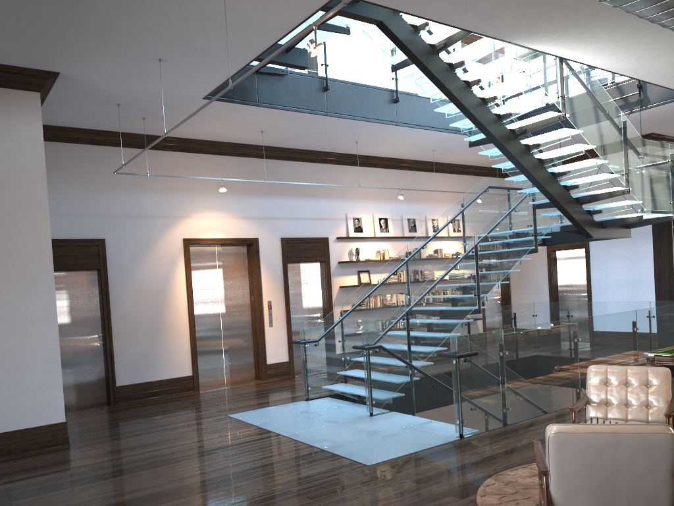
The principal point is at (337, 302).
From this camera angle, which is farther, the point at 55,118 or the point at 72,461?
the point at 55,118

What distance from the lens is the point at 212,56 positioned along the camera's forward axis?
261 inches

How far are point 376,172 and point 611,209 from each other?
5.27 metres

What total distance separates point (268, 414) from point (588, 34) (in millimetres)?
6153

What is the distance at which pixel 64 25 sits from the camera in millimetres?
5655

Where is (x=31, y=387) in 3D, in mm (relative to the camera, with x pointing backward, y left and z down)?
(-6789, 3548, 985)

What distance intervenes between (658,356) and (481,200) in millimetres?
5862

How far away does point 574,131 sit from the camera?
7.71 m

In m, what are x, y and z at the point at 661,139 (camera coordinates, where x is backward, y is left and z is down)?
(-12.23, -6.79, -3.42)

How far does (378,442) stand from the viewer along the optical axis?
633 centimetres

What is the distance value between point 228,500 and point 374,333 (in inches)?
131

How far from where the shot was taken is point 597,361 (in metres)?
7.78

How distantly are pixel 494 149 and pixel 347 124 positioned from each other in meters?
2.59

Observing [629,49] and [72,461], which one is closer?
[72,461]

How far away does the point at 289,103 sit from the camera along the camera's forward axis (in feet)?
28.9

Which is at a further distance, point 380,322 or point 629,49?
point 380,322

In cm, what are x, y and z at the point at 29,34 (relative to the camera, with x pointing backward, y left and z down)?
(-580, 306, -266)

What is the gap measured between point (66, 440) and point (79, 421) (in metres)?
1.44

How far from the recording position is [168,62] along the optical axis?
6.73m

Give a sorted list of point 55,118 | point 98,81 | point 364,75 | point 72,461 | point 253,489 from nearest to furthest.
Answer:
point 253,489
point 72,461
point 98,81
point 55,118
point 364,75

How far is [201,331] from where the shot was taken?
10666 mm

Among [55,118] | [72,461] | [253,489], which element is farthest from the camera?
[55,118]

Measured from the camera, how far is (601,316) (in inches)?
309
